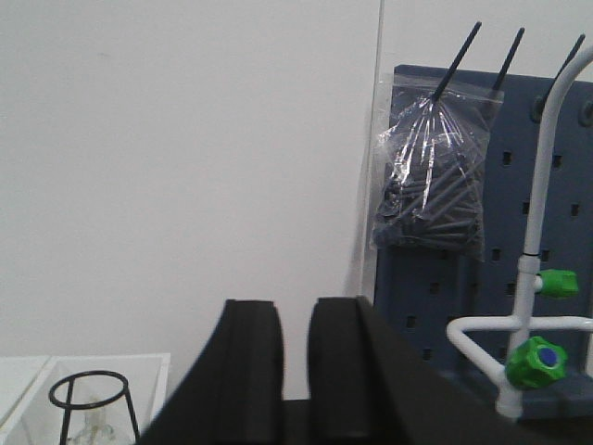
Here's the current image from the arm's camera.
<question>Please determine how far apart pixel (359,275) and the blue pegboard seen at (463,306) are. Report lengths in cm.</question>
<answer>roughly 18.1cm</answer>
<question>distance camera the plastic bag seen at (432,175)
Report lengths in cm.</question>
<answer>roughly 67.5cm</answer>
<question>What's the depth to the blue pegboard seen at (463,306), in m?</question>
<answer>roughly 0.766m</answer>
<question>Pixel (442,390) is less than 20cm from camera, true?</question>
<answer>yes</answer>
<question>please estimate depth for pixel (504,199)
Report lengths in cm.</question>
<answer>roughly 75.4cm</answer>
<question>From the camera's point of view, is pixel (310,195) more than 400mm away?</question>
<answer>yes</answer>
